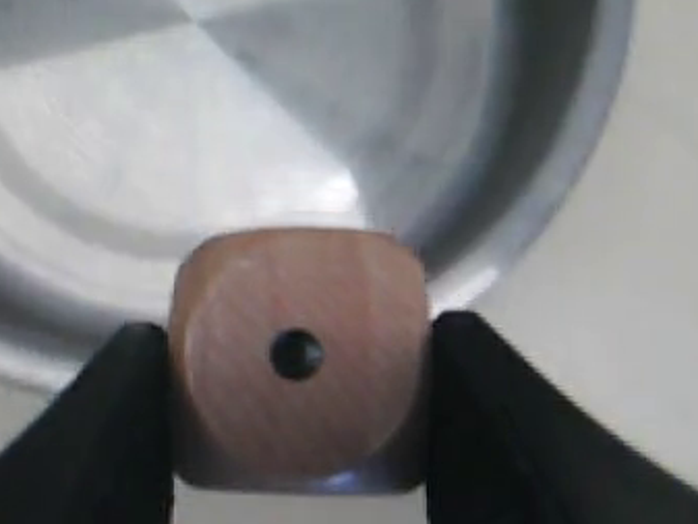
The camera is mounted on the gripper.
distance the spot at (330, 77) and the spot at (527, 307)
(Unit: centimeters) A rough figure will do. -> 7
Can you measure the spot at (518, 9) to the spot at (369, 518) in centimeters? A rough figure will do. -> 18
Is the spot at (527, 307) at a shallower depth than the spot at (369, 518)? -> No.
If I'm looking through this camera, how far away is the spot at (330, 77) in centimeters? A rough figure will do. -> 24
